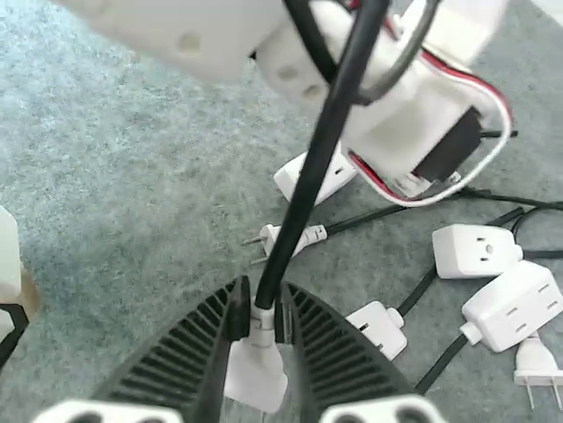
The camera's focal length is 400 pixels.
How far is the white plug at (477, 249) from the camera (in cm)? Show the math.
Actual span: about 3.0 cm
Opposite edges: (477, 225), (477, 277)
Span in pixels = 277 - 225 = 52 px
Distance = focal length * actual span / span in pixels = 400 * 3.0 / 52 = 23.1 cm
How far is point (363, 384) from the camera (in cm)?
8.4
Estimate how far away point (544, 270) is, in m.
0.219
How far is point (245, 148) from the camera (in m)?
0.264
